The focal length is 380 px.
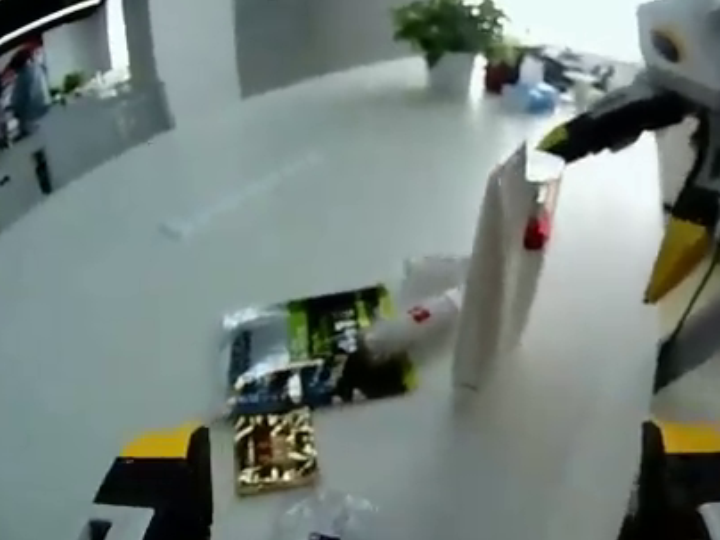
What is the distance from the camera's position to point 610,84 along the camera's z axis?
107.5 centimetres

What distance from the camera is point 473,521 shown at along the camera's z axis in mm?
190

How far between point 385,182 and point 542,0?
2.03 metres

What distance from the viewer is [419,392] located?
0.27 metres

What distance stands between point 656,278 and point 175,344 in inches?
14.82

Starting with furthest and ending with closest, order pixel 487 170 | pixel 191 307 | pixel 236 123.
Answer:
pixel 236 123 > pixel 487 170 > pixel 191 307

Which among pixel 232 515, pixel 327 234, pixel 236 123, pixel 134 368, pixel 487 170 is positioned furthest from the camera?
pixel 236 123

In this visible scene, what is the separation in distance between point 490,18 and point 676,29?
0.92 meters

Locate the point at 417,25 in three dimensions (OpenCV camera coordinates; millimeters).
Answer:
(137, -670, 875)

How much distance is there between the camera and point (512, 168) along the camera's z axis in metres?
0.15

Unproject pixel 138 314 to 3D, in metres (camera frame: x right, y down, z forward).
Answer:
(-0.246, 0.048, 0.363)

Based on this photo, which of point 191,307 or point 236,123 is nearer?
point 191,307

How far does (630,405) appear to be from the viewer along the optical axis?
0.749 feet

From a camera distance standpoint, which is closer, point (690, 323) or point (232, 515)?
point (232, 515)

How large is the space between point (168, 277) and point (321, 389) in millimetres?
250

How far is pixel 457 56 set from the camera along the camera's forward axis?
875 mm

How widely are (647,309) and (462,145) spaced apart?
44.6 centimetres

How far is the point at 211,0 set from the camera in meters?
2.01

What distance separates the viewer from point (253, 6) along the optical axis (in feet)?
8.19

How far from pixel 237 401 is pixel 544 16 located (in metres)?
2.38

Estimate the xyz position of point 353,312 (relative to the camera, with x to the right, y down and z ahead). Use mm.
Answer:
(-6, 38, 337)

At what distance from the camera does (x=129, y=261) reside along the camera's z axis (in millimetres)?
443

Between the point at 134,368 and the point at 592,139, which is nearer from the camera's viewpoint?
the point at 592,139
